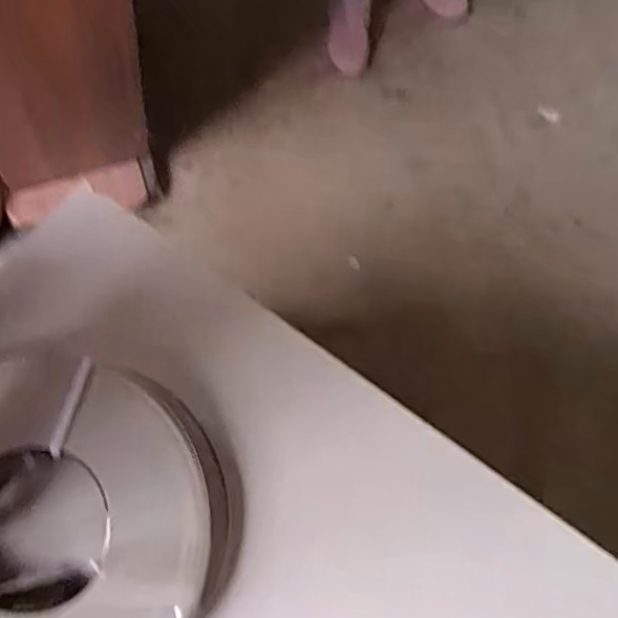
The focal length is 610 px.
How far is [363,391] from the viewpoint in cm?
86.7

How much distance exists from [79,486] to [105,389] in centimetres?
12.4

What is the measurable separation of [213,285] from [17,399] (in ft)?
0.995

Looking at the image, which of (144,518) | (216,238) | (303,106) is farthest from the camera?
(303,106)

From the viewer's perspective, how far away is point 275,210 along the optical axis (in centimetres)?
162.8

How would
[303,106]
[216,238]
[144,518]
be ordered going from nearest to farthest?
[144,518] → [216,238] → [303,106]

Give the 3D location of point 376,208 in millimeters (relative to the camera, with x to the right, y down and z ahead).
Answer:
(161, -273, 1669)

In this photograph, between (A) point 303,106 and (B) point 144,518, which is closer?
(B) point 144,518

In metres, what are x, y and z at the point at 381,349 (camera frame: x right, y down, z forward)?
(0.159, 0.095, 1.576)

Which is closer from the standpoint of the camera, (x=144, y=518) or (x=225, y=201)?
(x=144, y=518)

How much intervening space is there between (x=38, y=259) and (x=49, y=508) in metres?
0.345

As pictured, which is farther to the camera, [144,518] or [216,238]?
[216,238]

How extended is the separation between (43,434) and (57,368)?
84 mm

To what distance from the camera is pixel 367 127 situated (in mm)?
1733

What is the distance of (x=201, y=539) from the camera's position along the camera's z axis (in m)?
0.726

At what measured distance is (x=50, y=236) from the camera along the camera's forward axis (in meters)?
0.842

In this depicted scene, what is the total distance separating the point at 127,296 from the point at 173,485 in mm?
264

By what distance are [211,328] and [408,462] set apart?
0.326 metres

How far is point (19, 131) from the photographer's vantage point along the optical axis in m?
1.197

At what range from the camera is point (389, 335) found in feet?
5.214

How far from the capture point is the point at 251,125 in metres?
1.689

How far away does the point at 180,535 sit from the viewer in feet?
2.358

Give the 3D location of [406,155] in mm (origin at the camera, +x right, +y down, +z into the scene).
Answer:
(249, -425, 1721)
